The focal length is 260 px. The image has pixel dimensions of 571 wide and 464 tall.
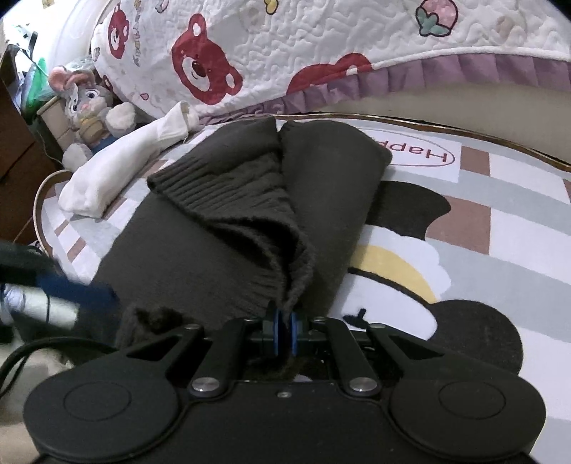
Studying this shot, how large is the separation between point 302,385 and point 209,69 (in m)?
0.684

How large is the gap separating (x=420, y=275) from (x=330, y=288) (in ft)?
0.277

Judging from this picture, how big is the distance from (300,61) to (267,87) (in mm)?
108

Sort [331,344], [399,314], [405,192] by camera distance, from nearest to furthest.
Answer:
[331,344]
[399,314]
[405,192]

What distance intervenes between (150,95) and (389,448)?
3.266 feet

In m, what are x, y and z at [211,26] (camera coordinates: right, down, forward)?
(-0.165, -0.482, 0.409)

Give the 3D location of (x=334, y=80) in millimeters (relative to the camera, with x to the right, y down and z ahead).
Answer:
(86, -293, 397)

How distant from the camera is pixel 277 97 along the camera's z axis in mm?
495

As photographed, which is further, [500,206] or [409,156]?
[409,156]

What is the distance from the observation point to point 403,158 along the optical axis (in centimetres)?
31.2

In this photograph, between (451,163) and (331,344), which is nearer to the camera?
(331,344)

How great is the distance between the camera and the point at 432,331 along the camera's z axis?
0.546 ft

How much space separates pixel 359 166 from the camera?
0.247 meters

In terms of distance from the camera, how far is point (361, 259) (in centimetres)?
22.9

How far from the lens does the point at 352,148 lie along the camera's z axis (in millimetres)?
255

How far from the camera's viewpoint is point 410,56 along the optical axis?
0.927 feet

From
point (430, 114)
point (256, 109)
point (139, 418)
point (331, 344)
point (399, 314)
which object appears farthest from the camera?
point (256, 109)

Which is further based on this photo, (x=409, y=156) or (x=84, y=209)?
(x=84, y=209)

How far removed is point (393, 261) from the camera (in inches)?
8.58

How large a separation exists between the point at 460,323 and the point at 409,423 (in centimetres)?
16.4

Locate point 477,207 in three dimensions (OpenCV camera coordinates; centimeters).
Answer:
(20.6, -4.1, 22.6)

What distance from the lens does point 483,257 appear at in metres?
0.189

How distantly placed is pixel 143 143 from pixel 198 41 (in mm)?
284
